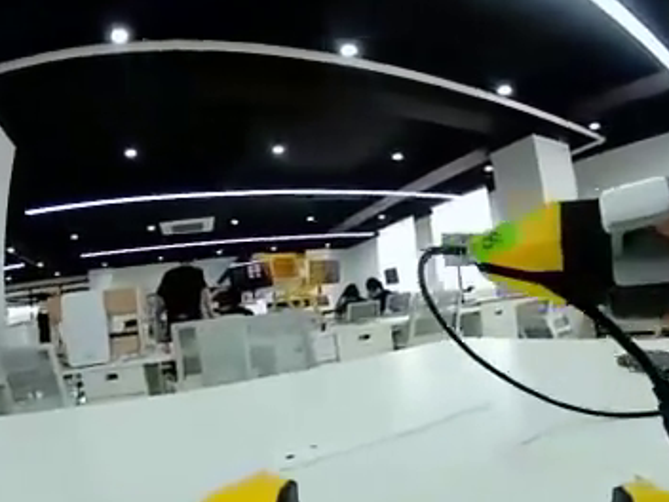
Kindly provide the distance between the spot at pixel x=531, y=495 and the spot at pixel x=662, y=118. (Unit: metres) A rough figure will do. Use a full sentence.
Answer: A straight line from the spot at pixel x=531, y=495 to the spot at pixel x=662, y=118 would be 5.31 m long.
Does the spot at pixel x=449, y=447 or the spot at pixel x=662, y=118 sit farther from the camera? Use a full sentence.
Answer: Between the spot at pixel x=449, y=447 and the spot at pixel x=662, y=118, the more distant from the lens is the spot at pixel x=662, y=118.
Tell me the distance from the viewpoint to the spot at pixel x=649, y=10. (Unit: metres) A rough figure will do. Use a full sentence.
Answer: Seen from the camera, the spot at pixel x=649, y=10 lies at a depth of 1.97 m.
I want to know how far the spot at pixel x=531, y=495 is from the camera. (Unit: metres) A rough figure will do. Use a full sentence.
Answer: The camera is separated from the spot at pixel x=531, y=495 by 0.22 m.
depth from camera for the spot at pixel x=605, y=118
(Unit: metres) A rough figure will do. Use a full sentence.
Answer: From the lens, the spot at pixel x=605, y=118 is about 3.80 m away.
